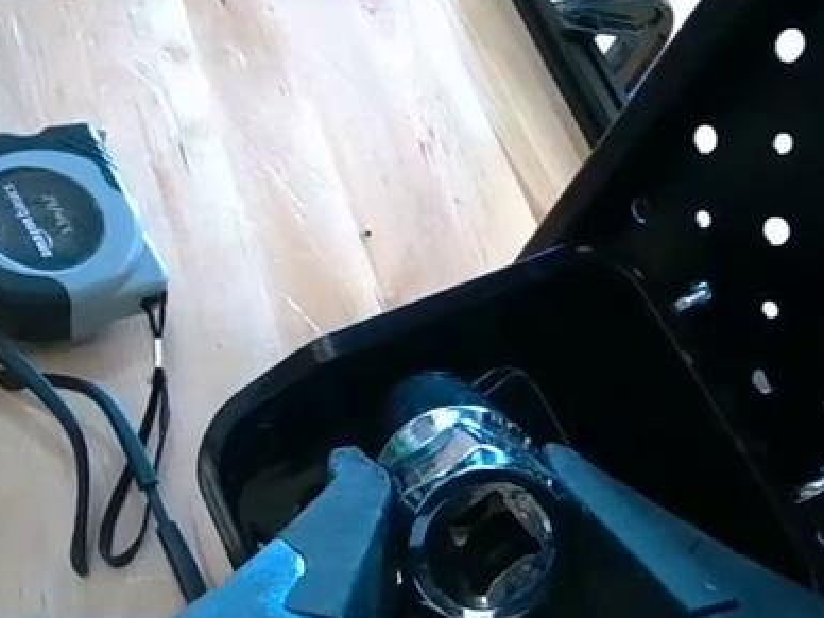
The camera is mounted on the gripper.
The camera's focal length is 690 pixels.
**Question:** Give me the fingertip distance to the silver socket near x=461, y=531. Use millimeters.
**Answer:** 19 mm

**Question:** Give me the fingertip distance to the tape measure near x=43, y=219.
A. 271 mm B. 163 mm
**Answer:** B.

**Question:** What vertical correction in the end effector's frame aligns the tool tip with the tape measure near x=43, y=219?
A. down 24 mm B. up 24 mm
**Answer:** B.

